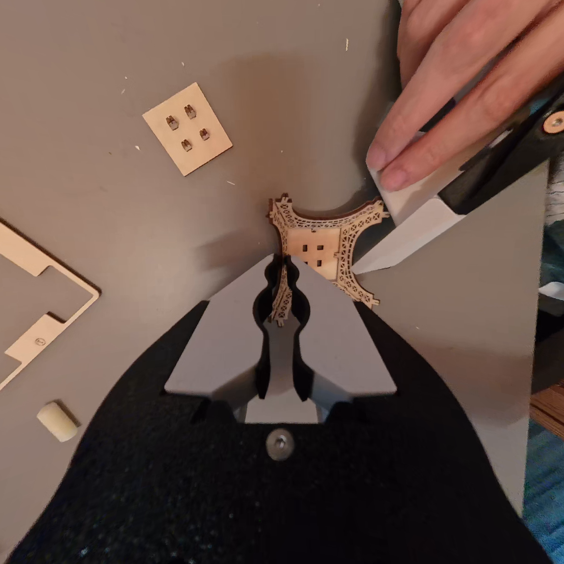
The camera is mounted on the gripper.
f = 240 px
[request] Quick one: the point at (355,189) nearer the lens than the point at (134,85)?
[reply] nope
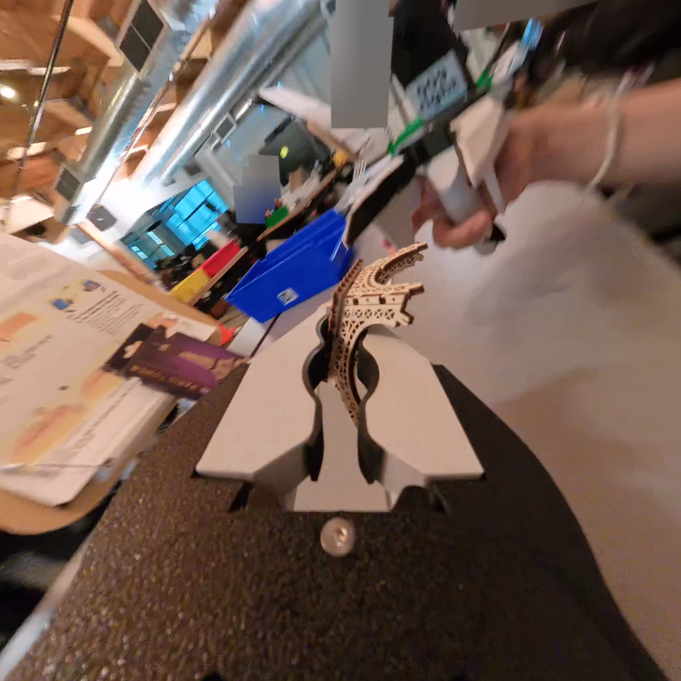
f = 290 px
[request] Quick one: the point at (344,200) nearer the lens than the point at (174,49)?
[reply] yep
